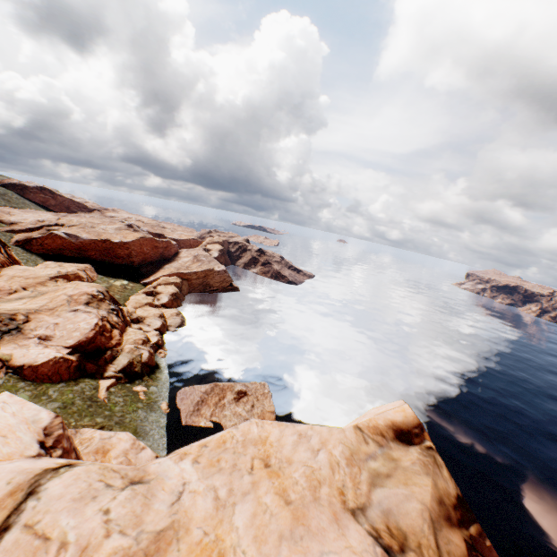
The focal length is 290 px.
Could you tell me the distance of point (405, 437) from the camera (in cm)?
1295

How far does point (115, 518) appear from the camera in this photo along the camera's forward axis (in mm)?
6962

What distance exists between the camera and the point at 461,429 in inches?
1808

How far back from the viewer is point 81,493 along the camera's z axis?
24.0 ft

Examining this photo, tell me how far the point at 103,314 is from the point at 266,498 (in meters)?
42.0

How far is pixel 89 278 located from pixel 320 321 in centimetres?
5629

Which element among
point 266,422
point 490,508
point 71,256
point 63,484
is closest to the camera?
point 63,484

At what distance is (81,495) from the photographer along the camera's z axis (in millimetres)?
7265

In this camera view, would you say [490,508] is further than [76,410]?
Yes

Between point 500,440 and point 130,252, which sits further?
point 130,252

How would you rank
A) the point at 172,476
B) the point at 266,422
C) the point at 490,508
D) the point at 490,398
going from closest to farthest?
the point at 172,476 → the point at 266,422 → the point at 490,508 → the point at 490,398

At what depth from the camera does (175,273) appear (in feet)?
246

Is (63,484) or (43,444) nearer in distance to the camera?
(63,484)

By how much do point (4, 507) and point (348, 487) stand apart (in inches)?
372

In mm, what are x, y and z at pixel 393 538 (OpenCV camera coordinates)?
(3476, 7882, 8673)

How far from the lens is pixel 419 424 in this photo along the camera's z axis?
1409 centimetres

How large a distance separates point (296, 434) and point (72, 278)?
5859cm

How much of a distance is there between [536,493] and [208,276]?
7334 cm

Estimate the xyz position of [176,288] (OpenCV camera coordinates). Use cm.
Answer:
(-2485, 271, 7015)

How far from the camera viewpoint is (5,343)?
3432 cm

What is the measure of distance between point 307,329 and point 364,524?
2500 inches

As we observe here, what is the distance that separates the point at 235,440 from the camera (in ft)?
36.8

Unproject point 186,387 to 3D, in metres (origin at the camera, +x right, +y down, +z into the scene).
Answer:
(-13.05, 15.59, 40.85)
